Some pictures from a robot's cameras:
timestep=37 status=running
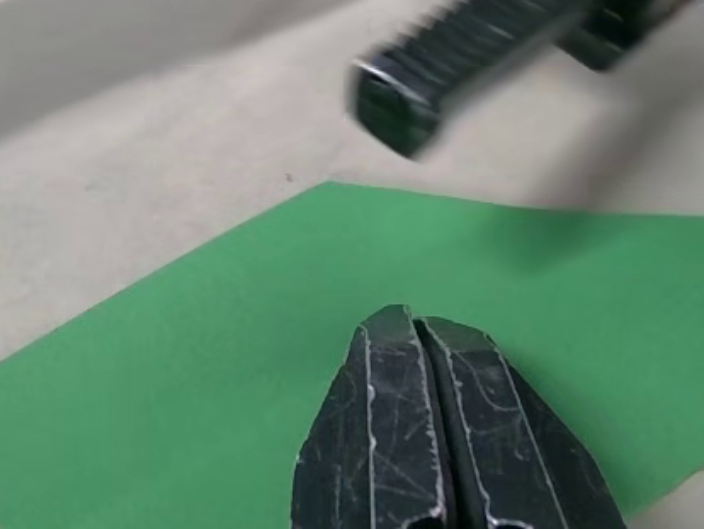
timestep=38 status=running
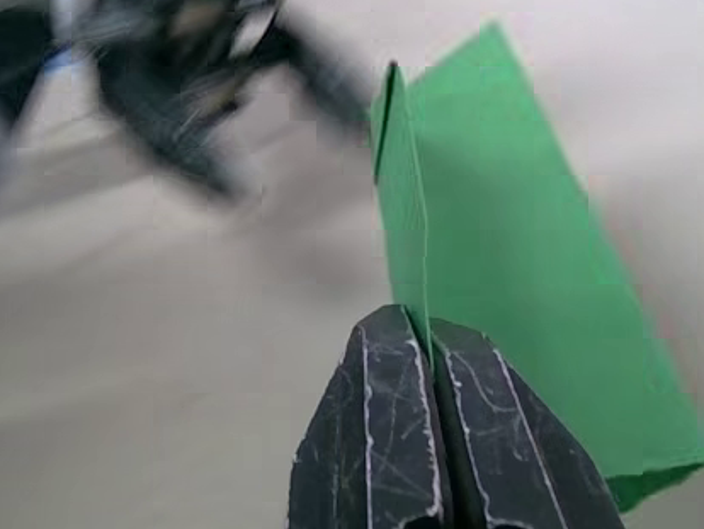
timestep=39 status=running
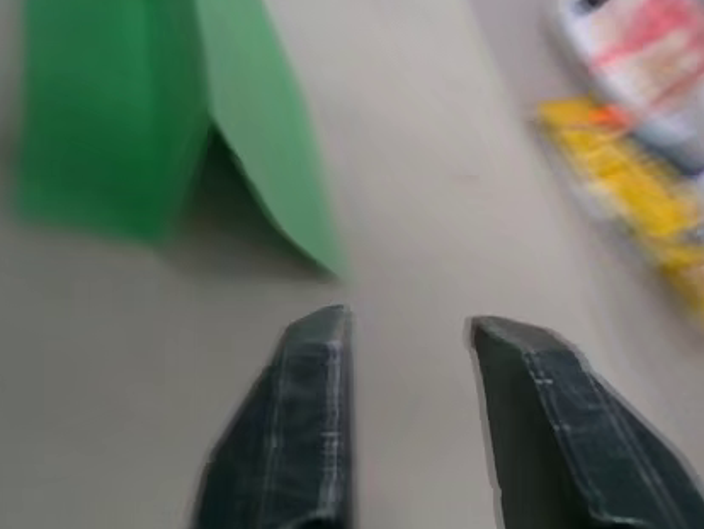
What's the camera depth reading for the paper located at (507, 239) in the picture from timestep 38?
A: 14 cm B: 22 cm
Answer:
A
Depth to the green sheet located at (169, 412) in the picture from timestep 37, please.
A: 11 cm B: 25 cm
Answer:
A
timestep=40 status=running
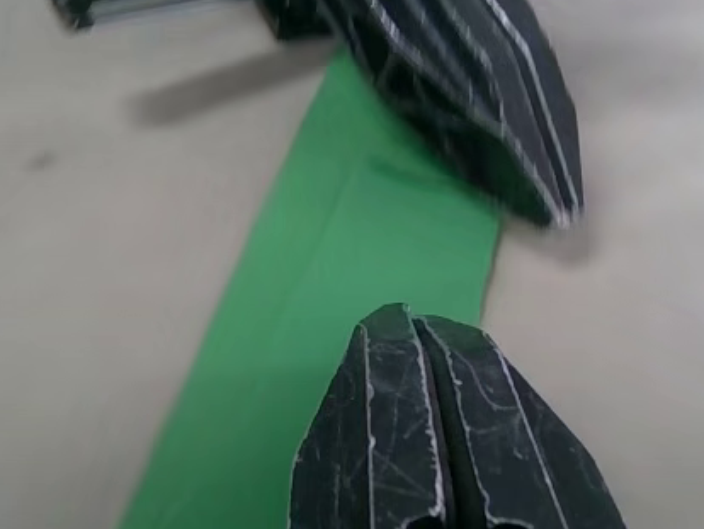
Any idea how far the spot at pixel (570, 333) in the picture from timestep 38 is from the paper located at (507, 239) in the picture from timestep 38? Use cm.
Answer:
3 cm
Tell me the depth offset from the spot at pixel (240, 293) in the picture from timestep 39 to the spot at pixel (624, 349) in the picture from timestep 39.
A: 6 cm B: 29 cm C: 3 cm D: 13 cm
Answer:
D
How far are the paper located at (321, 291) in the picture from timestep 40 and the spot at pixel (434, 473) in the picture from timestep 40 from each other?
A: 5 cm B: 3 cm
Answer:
A
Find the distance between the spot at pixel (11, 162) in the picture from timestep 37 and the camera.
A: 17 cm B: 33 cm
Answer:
A
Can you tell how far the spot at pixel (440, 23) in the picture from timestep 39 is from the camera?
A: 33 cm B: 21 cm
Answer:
A
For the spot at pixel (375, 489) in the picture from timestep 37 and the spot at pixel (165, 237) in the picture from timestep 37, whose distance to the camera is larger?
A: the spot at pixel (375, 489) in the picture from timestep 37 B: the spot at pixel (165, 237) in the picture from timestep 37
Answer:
B
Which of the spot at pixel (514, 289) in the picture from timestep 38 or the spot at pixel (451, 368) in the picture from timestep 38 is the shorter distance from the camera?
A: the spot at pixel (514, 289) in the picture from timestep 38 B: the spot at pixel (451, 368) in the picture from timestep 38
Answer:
B
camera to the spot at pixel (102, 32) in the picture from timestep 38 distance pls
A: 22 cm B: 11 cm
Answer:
A
